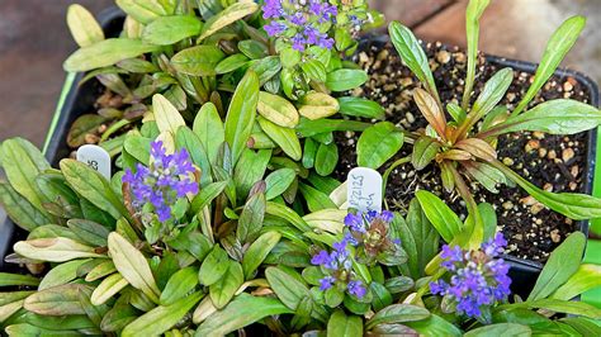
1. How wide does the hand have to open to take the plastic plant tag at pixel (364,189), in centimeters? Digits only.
1.3
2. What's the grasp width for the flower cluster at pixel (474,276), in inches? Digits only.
1.1
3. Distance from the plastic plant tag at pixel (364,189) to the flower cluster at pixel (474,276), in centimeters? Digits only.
6.7
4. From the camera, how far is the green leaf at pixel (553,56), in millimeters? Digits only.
510
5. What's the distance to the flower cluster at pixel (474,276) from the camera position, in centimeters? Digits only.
42.8
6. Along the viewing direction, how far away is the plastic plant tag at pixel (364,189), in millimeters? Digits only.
478
